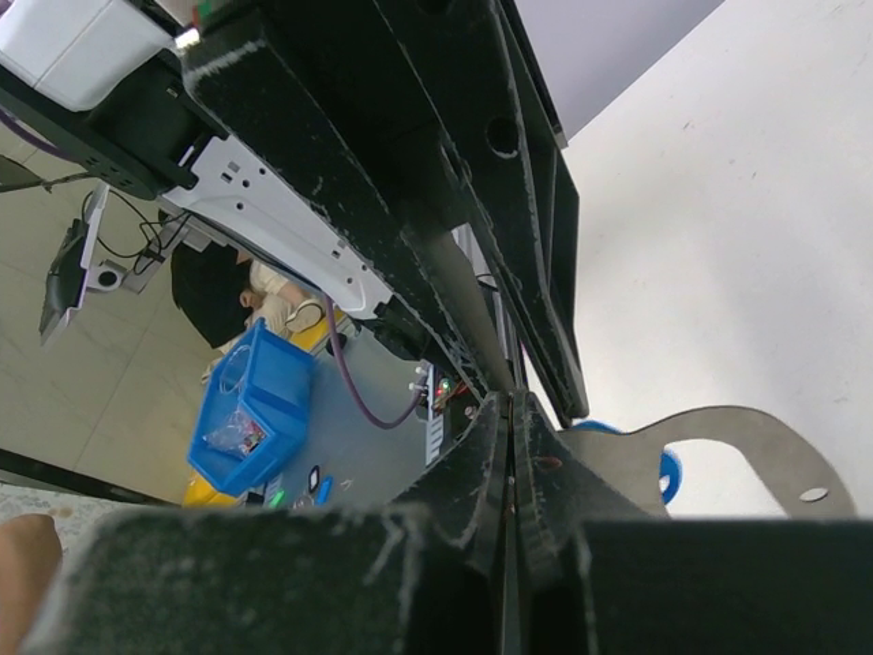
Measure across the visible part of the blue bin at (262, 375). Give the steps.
Actual span ≈ 24.4 cm
Edge pixels: (199, 472), (306, 353)
Span in pixels = √((306 - 199)² + (472 - 353)²) = 160 px
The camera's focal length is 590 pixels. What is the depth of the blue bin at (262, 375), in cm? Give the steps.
Distance from the camera = focal length × actual span / span in pixels = 590 × 24.4 / 160 = 90.0 cm
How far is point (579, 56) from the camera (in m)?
0.74
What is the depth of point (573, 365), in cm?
16.7
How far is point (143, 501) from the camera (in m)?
2.40
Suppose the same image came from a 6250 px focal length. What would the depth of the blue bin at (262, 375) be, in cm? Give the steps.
Distance from the camera = focal length × actual span / span in pixels = 6250 × 24.4 / 160 = 953.1 cm
